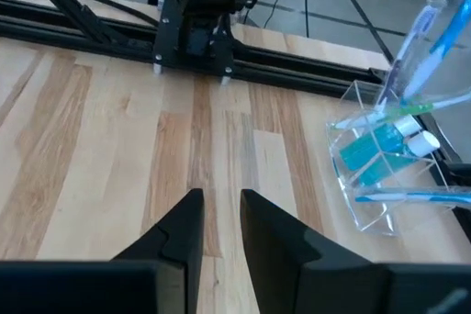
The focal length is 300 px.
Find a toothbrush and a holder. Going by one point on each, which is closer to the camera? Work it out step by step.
Toothbrush: at (447, 41), depth ≈ 27.3 cm
Holder: at (392, 217), depth ≈ 36.8 cm
Comparison: 27.3 < 36.8
Answer: toothbrush
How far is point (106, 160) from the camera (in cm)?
34.2
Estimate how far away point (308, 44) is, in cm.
59.4
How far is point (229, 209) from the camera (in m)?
0.33
